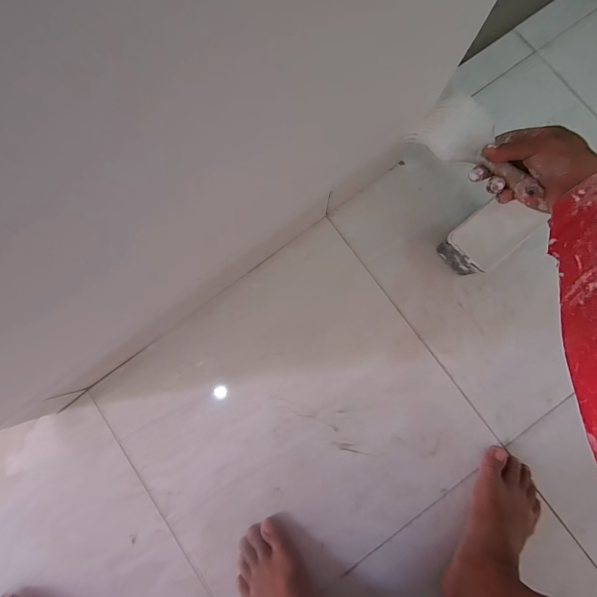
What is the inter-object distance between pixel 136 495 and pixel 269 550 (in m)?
0.22

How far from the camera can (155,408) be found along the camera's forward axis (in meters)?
0.45

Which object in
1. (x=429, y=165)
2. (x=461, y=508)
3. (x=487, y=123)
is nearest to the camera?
(x=487, y=123)

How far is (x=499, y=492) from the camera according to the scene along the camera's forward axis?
15.69 inches

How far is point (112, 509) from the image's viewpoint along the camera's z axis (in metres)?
0.43

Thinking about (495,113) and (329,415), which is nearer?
(329,415)

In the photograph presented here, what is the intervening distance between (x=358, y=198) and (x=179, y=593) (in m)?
0.70

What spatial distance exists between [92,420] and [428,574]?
0.57 m

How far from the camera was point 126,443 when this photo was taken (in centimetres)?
44.6

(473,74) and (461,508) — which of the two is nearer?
(461,508)

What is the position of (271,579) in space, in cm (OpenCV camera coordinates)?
(-3.8, 40.2, 39.3)

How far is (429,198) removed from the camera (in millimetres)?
486

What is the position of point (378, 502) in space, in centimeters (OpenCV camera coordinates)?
(12.7, 32.3, 43.3)

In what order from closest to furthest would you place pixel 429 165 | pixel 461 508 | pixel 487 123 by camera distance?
pixel 487 123, pixel 461 508, pixel 429 165

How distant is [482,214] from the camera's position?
494 mm

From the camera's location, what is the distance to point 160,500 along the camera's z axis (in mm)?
433

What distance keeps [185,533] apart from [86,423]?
23.6 centimetres

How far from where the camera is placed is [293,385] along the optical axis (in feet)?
1.50

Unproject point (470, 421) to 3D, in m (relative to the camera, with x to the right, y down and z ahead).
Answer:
(0.278, 0.199, 0.442)

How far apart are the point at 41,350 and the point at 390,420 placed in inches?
18.34

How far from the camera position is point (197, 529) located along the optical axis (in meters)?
0.43

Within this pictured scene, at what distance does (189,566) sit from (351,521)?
0.863 feet

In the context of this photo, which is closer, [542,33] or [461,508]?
[461,508]
